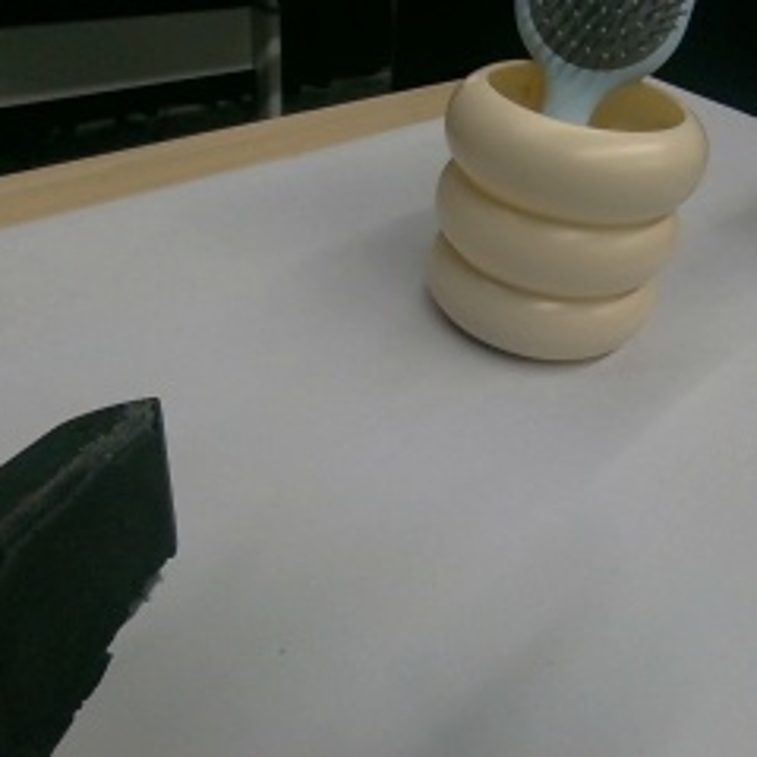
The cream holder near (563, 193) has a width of 10 cm.
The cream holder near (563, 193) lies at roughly 24 cm from the camera.
